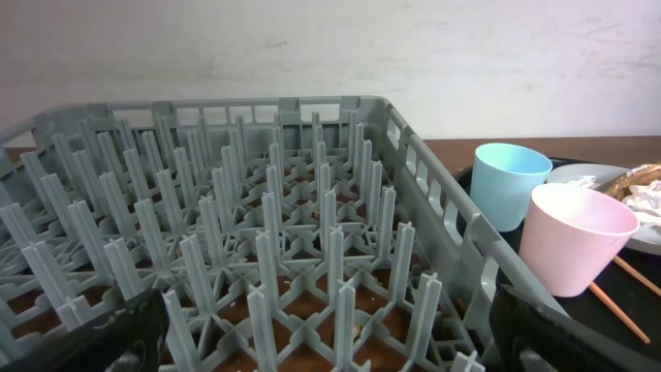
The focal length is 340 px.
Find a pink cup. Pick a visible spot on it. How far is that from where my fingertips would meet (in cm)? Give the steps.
Where the fingertips would meet: pixel (328, 305), depth ~ 9.5 cm
Pink cup: pixel (574, 215), depth ~ 31.2 cm
Ahead = object depth - fingertip depth = 31.2 - 9.5 = 21.7 cm
Right of the fingertips ~ 22.9 cm
Down from the fingertips ~ -0.6 cm
Straight-line distance = sqrt(ahead**2 + right**2 + down**2) = sqrt(21.7**2 + 22.9**2 + (-0.6)**2) = 31.6 cm
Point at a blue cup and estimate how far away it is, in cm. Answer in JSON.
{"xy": [499, 187], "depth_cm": 35.7}
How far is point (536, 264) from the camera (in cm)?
30.1
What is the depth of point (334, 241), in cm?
24.7
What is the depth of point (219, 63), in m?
0.550
